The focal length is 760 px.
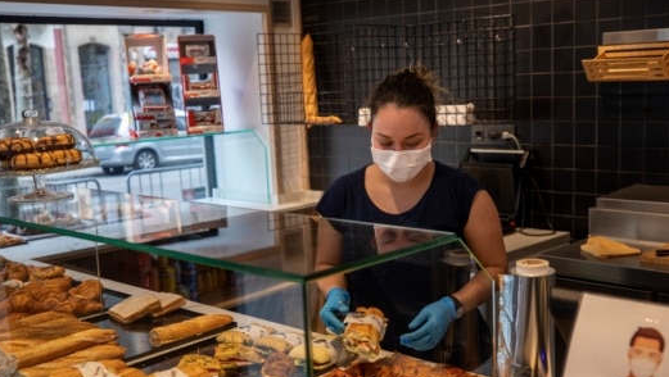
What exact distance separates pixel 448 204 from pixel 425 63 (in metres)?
2.17

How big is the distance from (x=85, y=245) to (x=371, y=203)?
0.78m

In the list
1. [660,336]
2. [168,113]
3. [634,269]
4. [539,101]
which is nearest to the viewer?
[660,336]

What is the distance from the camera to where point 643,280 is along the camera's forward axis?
8.62 feet

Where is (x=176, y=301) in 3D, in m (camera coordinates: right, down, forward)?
(-0.39, 0.28, 1.90)

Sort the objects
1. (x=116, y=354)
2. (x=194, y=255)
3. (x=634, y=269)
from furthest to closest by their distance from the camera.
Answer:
(x=634, y=269) > (x=116, y=354) > (x=194, y=255)

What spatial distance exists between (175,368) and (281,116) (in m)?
3.23

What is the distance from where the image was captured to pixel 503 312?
1.24 metres

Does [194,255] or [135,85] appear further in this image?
[135,85]

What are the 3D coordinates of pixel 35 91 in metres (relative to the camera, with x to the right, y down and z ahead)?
(-1.65, -0.53, 4.21)

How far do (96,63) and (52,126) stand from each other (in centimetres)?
220

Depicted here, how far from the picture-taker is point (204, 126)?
4.45m

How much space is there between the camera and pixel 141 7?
4.00 meters

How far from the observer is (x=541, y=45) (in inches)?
141

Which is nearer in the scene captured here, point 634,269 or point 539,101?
point 634,269

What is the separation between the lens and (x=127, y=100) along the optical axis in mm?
4573

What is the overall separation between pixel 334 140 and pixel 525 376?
3510 mm

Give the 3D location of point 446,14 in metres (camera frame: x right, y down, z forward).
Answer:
(0.59, -0.91, 3.97)

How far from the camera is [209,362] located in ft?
5.11

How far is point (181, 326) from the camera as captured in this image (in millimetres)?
1754

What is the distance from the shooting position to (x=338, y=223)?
1605mm

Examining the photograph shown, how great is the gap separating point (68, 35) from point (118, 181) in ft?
2.85

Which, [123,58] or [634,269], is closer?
[634,269]
